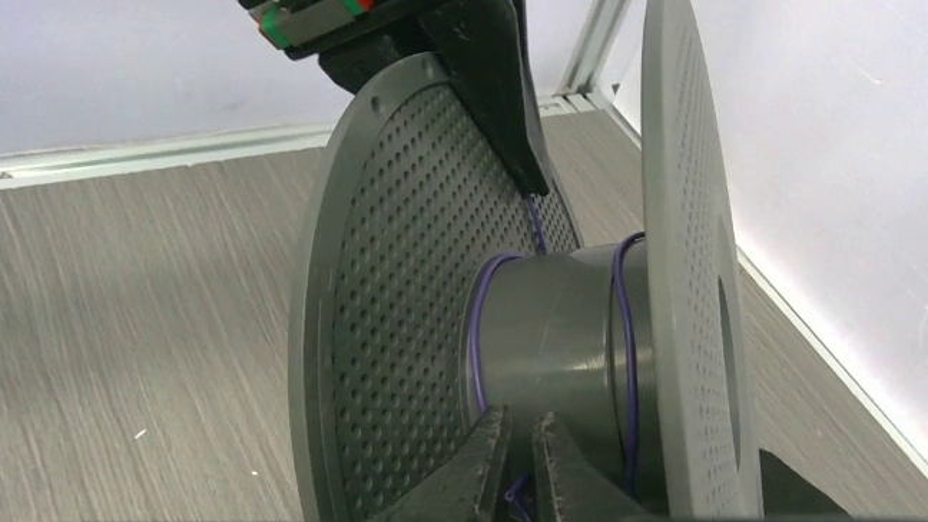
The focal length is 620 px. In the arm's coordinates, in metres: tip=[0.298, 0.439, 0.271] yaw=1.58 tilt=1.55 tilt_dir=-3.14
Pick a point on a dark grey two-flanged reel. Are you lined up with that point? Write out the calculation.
Dark grey two-flanged reel: pixel (460, 311)
Going straight down, the gripper lands at: (518, 425)
Error right in the picture ≈ -0.019 m
Error up in the picture ≈ 0.024 m
Picture right, in the arm's axes = (cos(yaw), sin(yaw)) = (cos(1.58), sin(1.58)) = (-0.009, 1.000)
Picture up, in the arm's axes = (-sin(yaw), cos(yaw)) = (-1.000, -0.009)
Move = error right × picture right + error up × picture up = -0.019 × (-0.009, 1.000) + 0.024 × (-1.000, -0.009) = (-0.024, -0.019) m
New position = tip + move = (0.298, 0.439) + (-0.024, -0.019) = (0.274, 0.420) m
Distance to move = √((-0.024)² + (-0.019)²) = 0.031 m
Lined up (within 0.02 m)? 0.031 ≥ 0.02, so no
